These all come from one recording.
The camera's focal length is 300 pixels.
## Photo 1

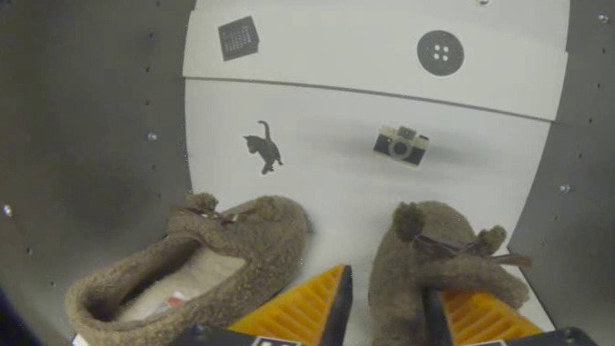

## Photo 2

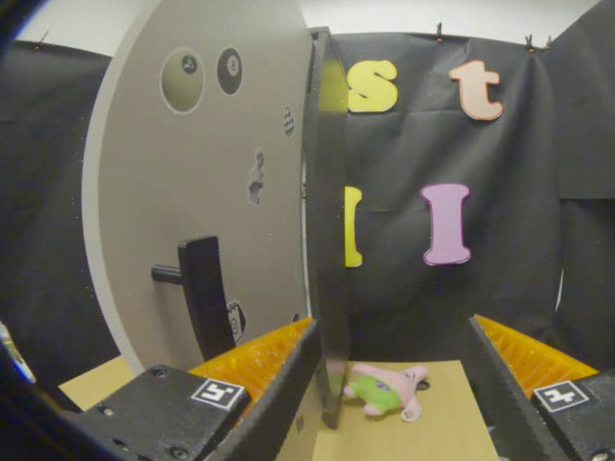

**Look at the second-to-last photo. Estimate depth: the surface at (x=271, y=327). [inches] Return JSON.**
{"estimate_in": 3.9}

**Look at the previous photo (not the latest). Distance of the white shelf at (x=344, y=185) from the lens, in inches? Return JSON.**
{"estimate_in": 10.6}

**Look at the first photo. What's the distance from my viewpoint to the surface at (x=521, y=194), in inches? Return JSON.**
{"estimate_in": 8.9}

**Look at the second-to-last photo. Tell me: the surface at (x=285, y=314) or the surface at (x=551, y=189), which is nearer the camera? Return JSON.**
{"estimate": "surface at (x=285, y=314)"}

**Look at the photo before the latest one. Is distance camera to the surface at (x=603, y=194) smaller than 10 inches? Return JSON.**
{"estimate": true}

